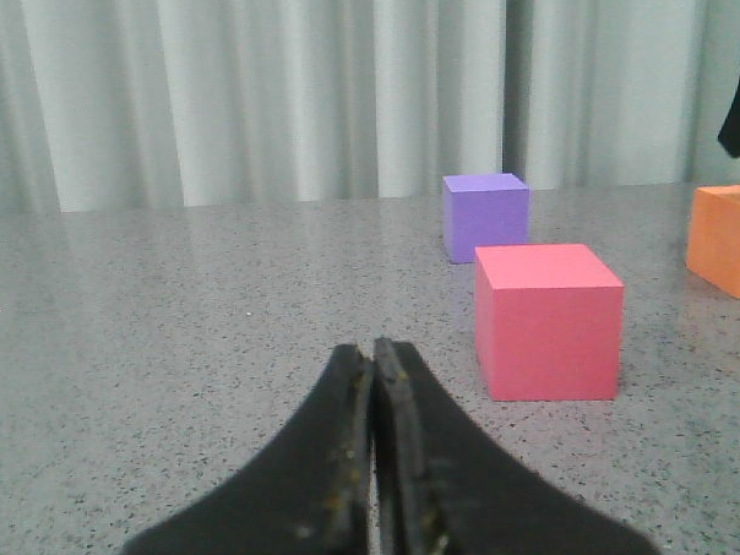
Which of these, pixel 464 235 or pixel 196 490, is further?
pixel 464 235

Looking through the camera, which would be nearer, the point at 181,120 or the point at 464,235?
the point at 464,235

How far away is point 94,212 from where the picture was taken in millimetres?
699

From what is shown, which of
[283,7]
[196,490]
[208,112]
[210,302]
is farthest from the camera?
[208,112]

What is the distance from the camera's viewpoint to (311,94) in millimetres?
668

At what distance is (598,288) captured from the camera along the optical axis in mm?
277

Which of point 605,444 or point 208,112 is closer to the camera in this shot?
point 605,444

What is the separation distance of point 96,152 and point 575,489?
2.123ft

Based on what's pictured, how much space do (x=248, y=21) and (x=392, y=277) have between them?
0.385m

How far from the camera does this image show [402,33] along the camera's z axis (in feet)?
2.120

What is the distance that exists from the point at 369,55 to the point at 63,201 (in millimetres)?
389

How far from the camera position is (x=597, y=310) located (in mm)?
281

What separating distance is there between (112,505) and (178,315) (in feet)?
0.606

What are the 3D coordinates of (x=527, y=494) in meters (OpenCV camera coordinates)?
(0.018, 0.024, 0.070)

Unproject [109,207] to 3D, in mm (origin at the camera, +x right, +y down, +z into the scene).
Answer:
(-313, -84, 724)

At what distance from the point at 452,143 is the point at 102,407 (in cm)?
50.9

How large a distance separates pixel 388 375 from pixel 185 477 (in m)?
0.188

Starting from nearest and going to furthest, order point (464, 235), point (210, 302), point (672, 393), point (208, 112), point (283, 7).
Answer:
point (672, 393), point (210, 302), point (464, 235), point (283, 7), point (208, 112)

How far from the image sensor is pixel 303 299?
1.419ft

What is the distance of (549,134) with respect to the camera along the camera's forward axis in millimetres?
686

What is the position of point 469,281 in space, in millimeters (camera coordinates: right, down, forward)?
(75, 3, 449)

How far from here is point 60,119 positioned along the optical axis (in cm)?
66.7

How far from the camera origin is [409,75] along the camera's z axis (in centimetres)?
66.6
